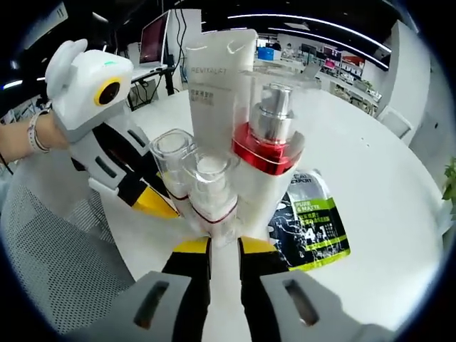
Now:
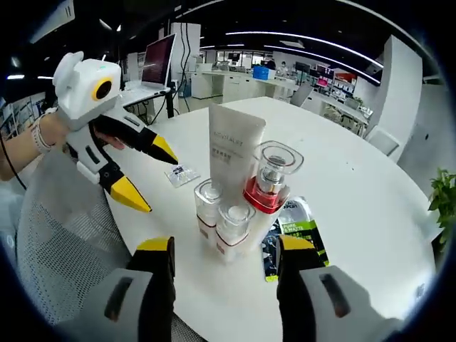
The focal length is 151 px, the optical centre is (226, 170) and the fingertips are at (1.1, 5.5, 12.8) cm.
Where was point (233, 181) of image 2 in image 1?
[218, 128]
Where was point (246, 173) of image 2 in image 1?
[234, 112]
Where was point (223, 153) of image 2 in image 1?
[204, 92]
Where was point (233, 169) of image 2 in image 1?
[217, 110]
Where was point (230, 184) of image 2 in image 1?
[215, 133]
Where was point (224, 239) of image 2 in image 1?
[203, 213]
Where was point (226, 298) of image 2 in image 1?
[222, 294]
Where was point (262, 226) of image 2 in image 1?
[267, 196]
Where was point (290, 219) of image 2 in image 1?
[303, 195]
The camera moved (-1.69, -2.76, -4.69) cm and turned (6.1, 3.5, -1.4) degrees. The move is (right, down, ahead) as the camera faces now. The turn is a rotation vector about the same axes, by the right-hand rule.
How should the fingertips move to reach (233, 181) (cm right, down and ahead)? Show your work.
Match in image 1: (218, 128)
Lens distortion: small
With the camera's turn undone = (218, 128) rotated by (-6.1, -3.5, 1.4) degrees = (210, 144)
Disparity in y = 144 - 181 = -37 px
Pixels from centre = 144 - 170 = -26 px
Depth = (focal length * move down - pixels from centre * move ahead) / disparity = (151 * (-2.76) - (-26) * (-4.69)) / (-37) = (-416.76 - 121.94) / (-37) = -538.7 / (-37) = 14.6 cm
Right of the camera = (x - centre x) * depth / focal length = (233 - 226) * 14.6 / 151 = 0.7 cm
Down from the camera = (y - centre y) * depth / focal length = (181 - 170) * 14.6 / 151 = 1.1 cm
Offset = (right, down, depth) - fingertips = (0.7, 1.1, 14.6) - (1.1, 5.5, 12.8) = (-0.4, -4.4, 1.8) cm
Would closing now pinch that exact spot? no
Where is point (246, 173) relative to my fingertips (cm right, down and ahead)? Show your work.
Match in image 1: (234, 112)
Lens distortion: small
With the camera's turn undone = (234, 112) rotated by (-6.1, -3.5, 1.4) degrees = (226, 130)
Disparity in y = 130 - 173 = -43 px
Pixels from centre = 130 - 170 = -40 px
Depth = (focal length * move down - pixels from centre * move ahead) / disparity = (151 * (-2.76) - (-40) * (-4.69)) / (-43) = (-416.76 - 187.6) / (-43) = -604.36 / (-43) = 14.1 cm
Right of the camera = (x - centre x) * depth / focal length = (246 - 226) * 14.1 / 151 = 1.9 cm
Down from the camera = (y - centre y) * depth / focal length = (173 - 170) * 14.1 / 151 = 0.3 cm
Offset = (right, down, depth) - fingertips = (1.9, 0.3, 14.1) - (1.1, 5.5, 12.8) = (0.8, -5.2, 1.3) cm
Would closing now pinch that exact spot? no
